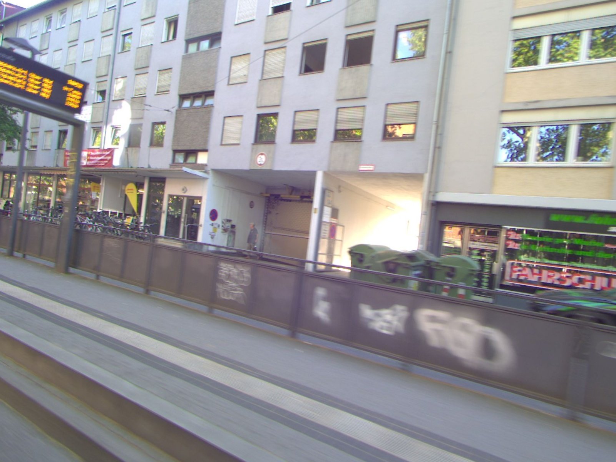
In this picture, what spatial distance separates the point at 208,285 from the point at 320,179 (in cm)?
1018

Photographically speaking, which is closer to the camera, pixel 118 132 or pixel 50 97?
pixel 50 97

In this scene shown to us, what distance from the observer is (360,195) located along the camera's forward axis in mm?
18376

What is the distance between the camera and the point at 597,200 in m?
10.4

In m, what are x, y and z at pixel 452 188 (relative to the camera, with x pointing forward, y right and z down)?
(12.34, 4.66, -1.31)

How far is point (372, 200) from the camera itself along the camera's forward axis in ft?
64.6

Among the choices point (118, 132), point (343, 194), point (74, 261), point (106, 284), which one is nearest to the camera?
point (106, 284)

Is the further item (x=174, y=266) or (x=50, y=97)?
(x=50, y=97)

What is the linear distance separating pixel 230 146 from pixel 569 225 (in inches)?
530

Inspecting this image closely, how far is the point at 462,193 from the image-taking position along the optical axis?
12.2 m

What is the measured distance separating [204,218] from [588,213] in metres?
14.9

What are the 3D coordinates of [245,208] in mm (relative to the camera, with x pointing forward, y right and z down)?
(20723, -3402, -1187)

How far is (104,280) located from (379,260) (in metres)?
5.86

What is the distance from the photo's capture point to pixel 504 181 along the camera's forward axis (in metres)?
11.7

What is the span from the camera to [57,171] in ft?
75.1

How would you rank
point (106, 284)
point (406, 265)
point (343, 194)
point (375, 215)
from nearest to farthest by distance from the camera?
point (106, 284) < point (406, 265) < point (343, 194) < point (375, 215)

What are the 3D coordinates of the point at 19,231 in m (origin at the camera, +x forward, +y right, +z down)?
(8.47, -6.49, 0.02)

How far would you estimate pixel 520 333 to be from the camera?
3.48 meters

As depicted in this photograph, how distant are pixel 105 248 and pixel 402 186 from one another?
39.7 ft

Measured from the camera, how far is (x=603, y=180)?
34.5ft

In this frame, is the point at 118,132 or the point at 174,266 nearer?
the point at 174,266

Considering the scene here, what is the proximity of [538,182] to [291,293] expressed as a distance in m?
9.74

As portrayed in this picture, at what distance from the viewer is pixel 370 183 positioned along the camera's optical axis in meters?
16.2
